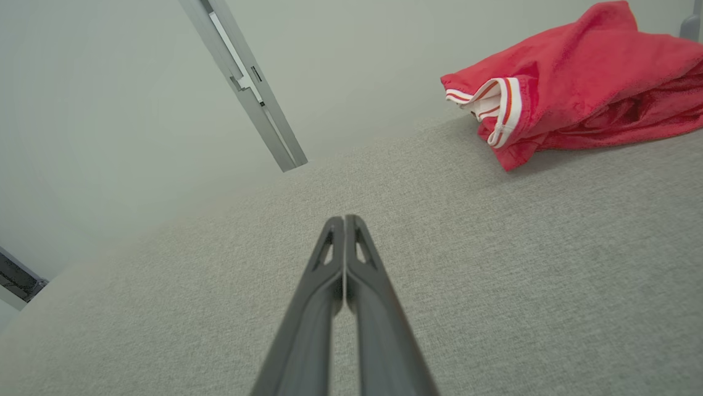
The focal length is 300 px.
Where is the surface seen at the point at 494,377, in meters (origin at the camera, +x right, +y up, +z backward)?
(0.077, -0.097, -0.166)

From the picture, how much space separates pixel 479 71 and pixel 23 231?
128.3 centimetres

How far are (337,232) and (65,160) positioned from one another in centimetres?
99.5

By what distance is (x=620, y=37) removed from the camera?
10.06 inches

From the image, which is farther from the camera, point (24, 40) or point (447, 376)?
point (24, 40)

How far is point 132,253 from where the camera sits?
1.473 ft

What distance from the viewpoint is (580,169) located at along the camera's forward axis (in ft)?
0.83

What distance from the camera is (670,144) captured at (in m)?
0.24

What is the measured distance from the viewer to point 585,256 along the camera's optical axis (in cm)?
19.8

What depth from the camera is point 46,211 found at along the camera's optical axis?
81.3 cm

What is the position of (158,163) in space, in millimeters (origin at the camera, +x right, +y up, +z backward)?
(-510, 92, -768)

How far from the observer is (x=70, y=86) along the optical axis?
0.65 m

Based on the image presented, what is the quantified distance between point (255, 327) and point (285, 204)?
6.65 inches

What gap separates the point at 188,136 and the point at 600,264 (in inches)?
31.87

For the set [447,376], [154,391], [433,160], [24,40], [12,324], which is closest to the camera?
[447,376]

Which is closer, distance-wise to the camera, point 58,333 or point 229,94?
point 58,333

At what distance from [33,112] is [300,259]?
86.4 cm

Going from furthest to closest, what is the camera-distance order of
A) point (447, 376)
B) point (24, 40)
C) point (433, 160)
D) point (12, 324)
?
point (24, 40) > point (12, 324) > point (433, 160) > point (447, 376)

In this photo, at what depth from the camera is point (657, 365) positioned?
0.14 meters

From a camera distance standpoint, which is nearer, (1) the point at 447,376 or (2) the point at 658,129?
(1) the point at 447,376

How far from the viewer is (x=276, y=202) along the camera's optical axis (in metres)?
0.40

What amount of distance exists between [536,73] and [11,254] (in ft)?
4.74

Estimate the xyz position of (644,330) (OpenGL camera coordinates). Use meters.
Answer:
(0.151, -0.068, -0.158)
